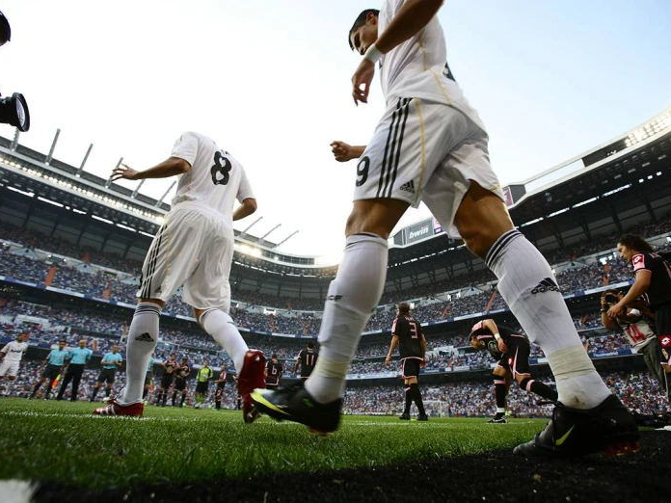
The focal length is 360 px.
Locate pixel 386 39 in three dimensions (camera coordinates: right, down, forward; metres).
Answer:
(0.22, -0.94, 1.57)

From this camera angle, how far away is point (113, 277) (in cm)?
2823

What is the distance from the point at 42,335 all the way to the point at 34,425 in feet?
88.7

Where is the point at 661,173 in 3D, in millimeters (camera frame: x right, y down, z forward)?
(18661, -4442, 20051)

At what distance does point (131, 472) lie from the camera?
30.5 inches

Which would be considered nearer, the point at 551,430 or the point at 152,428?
the point at 551,430

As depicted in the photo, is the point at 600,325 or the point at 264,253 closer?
the point at 600,325

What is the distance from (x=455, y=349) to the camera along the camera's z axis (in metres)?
26.3

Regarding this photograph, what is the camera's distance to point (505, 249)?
1500mm

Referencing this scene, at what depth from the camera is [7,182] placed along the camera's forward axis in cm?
2364

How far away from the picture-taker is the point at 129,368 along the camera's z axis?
2.85m

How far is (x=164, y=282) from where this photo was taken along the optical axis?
288 centimetres

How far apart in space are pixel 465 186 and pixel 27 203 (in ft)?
108

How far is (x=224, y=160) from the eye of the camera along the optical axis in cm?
357

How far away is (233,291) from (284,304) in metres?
5.32

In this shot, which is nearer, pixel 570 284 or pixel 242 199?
pixel 242 199

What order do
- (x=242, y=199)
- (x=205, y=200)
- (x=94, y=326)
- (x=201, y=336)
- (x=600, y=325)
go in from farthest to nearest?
(x=201, y=336) > (x=94, y=326) > (x=600, y=325) > (x=242, y=199) > (x=205, y=200)

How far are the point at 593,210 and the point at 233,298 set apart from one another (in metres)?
30.0

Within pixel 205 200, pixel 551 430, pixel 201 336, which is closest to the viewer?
pixel 551 430

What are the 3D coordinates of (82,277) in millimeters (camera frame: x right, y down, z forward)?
(-18473, 1859, 26421)

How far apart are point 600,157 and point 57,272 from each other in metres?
36.2

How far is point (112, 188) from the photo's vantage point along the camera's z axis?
2818cm

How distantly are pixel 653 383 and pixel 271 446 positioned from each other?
74.7ft
